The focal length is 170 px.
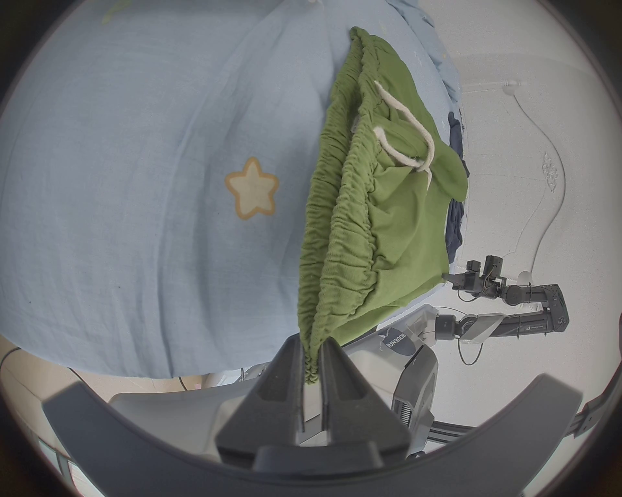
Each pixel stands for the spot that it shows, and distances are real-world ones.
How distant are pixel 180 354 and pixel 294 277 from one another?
0.343 ft

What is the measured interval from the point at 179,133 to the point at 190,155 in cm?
1.5

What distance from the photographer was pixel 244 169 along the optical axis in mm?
97

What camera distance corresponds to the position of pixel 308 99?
0.11 metres

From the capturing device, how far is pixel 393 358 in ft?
0.70

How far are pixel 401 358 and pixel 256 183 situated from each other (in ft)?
0.99

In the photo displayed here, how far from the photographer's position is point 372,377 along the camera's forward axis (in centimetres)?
19.5

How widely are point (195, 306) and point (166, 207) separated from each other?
0.06 m

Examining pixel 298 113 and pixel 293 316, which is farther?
pixel 293 316

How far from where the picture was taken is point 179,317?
8.4cm

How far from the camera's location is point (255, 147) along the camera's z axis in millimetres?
97

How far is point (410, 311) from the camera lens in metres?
0.43

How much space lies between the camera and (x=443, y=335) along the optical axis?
0.40 m

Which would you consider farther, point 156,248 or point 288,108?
point 288,108

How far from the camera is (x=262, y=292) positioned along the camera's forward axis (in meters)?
0.12

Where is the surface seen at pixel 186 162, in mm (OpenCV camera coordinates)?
(-70, -48, 75)

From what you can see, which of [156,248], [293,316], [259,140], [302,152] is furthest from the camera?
[293,316]

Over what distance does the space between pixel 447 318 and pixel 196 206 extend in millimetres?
644

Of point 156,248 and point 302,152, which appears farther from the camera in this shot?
point 302,152

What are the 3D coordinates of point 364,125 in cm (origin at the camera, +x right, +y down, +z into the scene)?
(3.9, -9.0, 10.2)

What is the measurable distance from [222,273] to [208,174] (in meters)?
0.06

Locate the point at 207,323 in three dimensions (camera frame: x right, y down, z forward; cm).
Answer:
(-6.9, 5.0, 9.6)

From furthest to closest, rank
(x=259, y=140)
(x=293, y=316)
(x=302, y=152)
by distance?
(x=293, y=316) > (x=302, y=152) > (x=259, y=140)
